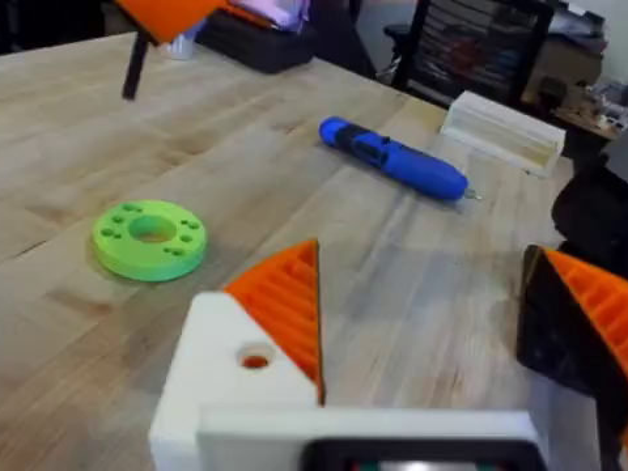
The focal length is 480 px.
Input: When you look at this photo, can you tell me which of the two, the surface at x=83, y=263 or the surface at x=496, y=172, is positioned farther away from the camera that took it?
Output: The surface at x=496, y=172
Input: When you look at this photo, can you tell me which of the two, the surface at x=470, y=200 or the surface at x=385, y=89, is positioned farther away from the camera that took it?
Output: The surface at x=385, y=89
Input: When you look at this photo, can you tell me which of the two, the surface at x=130, y=436 or the surface at x=442, y=217, is positioned farther away from the camera that took it?
Output: The surface at x=442, y=217
Input: Please estimate how far the surface at x=83, y=263 lies from the surface at x=385, y=89.
Output: 28.1 inches
Input: Let me know the depth of the surface at x=476, y=369.
Output: 15.5 inches
Input: What distance separates the surface at x=130, y=436 from the surface at x=496, y=172?
Output: 25.5 inches
